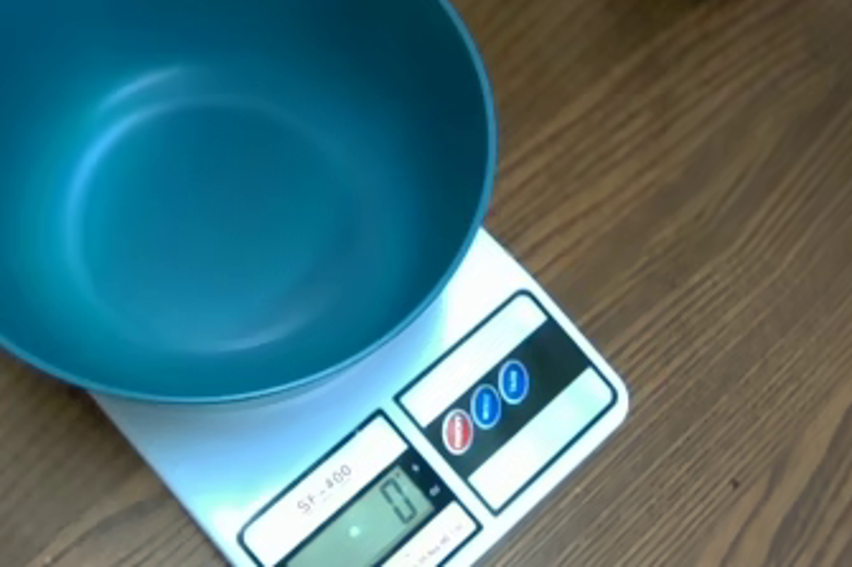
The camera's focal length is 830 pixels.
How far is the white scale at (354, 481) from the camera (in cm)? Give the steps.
Physical size: about 15.1 cm
Opposite edges: (216, 543), (533, 279)
Size in the image = sqrt((533 - 216)^2 + (543 - 279)^2) = 413 px
Distance = focal length * physical size / size in the image = 830 * 15.1 / 413 = 30.3 cm
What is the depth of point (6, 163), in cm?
27.4
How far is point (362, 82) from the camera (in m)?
0.30
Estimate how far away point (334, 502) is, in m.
0.29
